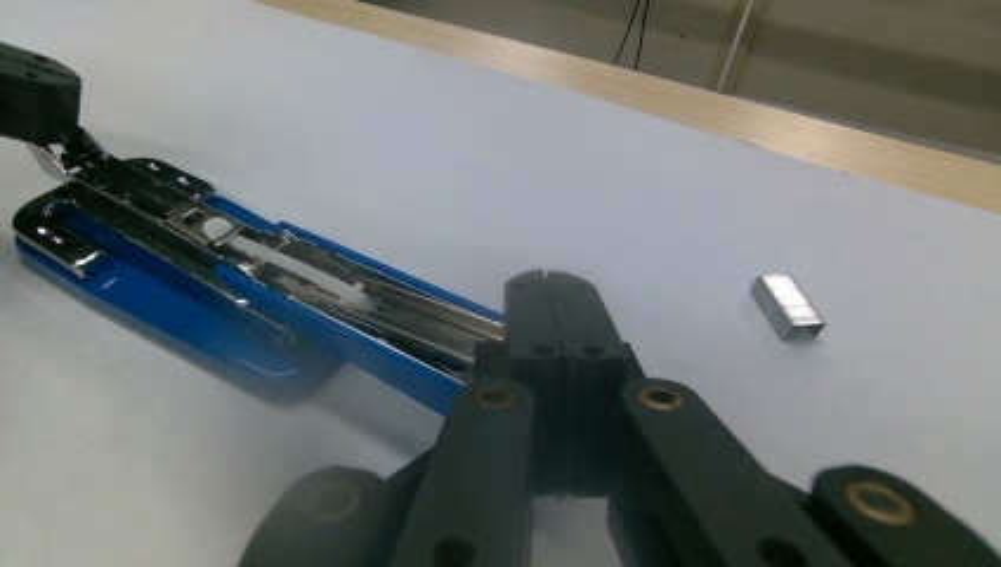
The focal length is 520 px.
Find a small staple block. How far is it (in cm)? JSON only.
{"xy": [794, 317], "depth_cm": 17.0}
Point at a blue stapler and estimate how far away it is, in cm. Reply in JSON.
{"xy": [251, 294], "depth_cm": 14.1}
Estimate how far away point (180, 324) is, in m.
0.154
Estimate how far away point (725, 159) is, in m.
0.251
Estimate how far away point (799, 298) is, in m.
0.175
